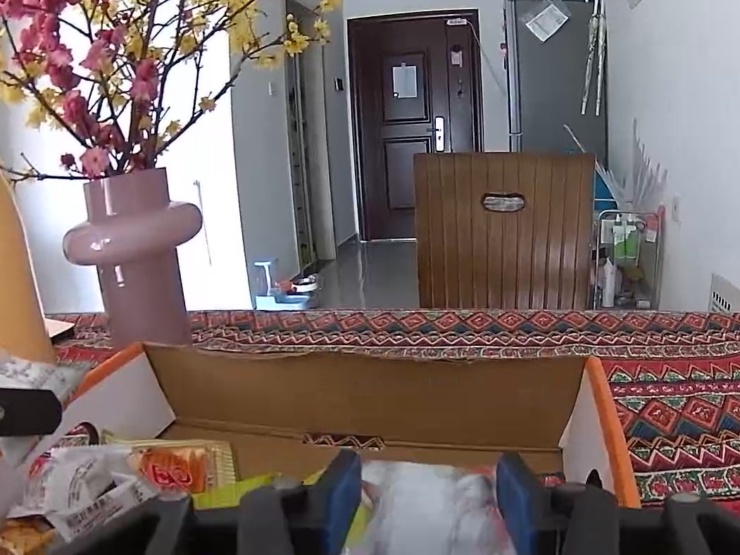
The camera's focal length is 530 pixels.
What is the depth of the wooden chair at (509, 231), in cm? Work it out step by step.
Actual size: about 38.0 cm
Endpoints: (415, 231), (591, 231)
Size in pixels = 591 - 415 = 176 px
Depth = focal length * actual size / size in pixels = 530 * 38.0 / 176 = 114.4 cm
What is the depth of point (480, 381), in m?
0.32
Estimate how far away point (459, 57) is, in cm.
416.9
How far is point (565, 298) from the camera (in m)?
1.11
